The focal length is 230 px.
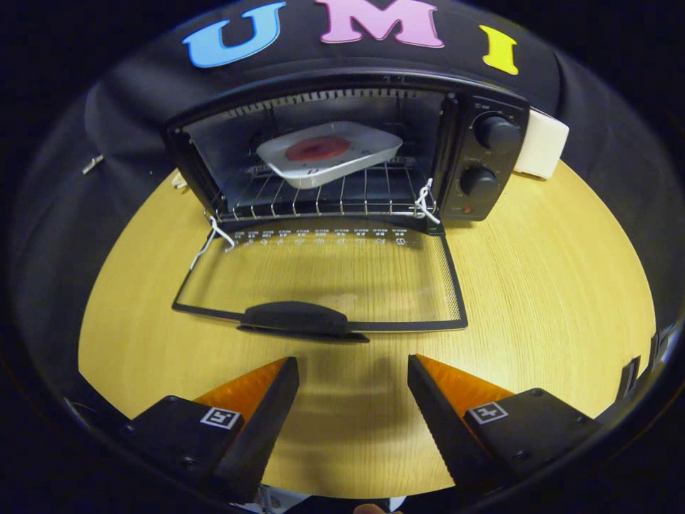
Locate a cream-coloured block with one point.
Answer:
[541, 145]

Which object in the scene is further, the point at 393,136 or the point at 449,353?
the point at 393,136

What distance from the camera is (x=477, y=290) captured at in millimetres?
211

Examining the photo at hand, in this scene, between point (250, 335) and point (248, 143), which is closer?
point (250, 335)

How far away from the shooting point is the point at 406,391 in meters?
0.160

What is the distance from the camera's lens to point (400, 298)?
0.708ft

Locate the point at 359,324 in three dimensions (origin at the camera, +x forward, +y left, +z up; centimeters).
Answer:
(17.0, -1.3, -5.9)

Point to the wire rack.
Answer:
(319, 196)

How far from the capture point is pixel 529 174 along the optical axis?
0.324 meters

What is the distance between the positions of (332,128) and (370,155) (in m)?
0.111

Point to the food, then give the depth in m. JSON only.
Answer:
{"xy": [317, 148], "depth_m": 0.249}

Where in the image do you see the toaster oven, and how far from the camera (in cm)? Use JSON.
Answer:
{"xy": [347, 153], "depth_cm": 23.3}

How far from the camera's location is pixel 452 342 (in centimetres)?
18.3

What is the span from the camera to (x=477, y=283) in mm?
215

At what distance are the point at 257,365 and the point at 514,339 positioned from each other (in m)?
0.250

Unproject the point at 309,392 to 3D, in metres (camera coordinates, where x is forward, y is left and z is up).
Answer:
(0.167, 0.030, -0.133)

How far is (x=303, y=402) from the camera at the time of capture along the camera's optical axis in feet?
0.532

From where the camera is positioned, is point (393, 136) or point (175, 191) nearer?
point (393, 136)

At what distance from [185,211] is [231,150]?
173 mm

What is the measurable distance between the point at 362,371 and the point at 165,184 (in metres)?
0.630

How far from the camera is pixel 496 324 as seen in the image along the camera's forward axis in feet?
0.605
